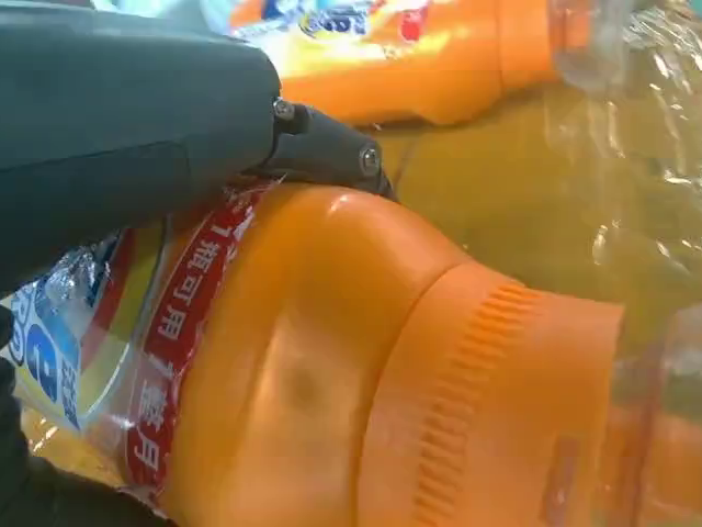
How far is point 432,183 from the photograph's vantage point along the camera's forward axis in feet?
0.775

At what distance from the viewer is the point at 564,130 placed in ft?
0.750

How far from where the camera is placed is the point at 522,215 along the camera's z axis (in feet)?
0.666

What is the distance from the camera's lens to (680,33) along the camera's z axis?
251 mm

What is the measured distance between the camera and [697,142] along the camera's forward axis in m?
0.196

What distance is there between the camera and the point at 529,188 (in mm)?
212

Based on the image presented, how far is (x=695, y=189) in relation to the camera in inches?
7.10

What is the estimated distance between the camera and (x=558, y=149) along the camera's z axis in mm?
221

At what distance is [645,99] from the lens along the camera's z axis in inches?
8.85
